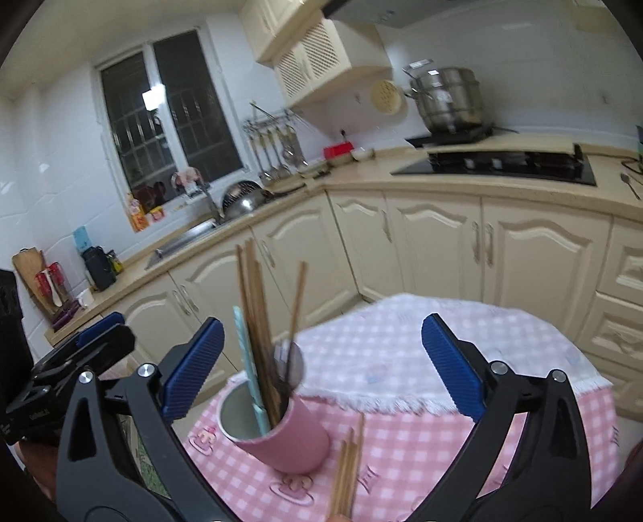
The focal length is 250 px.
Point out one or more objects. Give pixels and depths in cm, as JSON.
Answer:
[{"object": "white fringed cloth", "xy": [402, 353], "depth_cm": 30.8}]

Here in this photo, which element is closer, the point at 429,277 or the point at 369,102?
the point at 429,277

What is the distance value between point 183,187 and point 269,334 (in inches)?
63.52

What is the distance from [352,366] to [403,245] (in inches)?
29.13

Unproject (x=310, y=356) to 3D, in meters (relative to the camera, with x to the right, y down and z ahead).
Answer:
(-0.022, 0.170, 0.362)

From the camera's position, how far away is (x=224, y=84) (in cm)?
134.9

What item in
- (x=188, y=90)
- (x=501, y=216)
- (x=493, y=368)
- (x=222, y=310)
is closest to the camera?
(x=493, y=368)

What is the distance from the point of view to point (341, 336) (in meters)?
0.38

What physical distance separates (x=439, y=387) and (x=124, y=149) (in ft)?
6.24

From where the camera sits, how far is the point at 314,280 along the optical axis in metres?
1.33

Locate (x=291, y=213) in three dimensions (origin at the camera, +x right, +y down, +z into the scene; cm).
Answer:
(-15.7, -16.2, 118.3)

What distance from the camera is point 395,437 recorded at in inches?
8.04

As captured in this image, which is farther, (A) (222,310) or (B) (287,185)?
(B) (287,185)

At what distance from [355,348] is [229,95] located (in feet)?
5.64

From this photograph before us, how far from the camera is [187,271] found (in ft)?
3.17

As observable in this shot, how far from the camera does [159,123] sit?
1250 millimetres

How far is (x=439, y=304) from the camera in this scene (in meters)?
0.36

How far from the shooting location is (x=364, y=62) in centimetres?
100.4
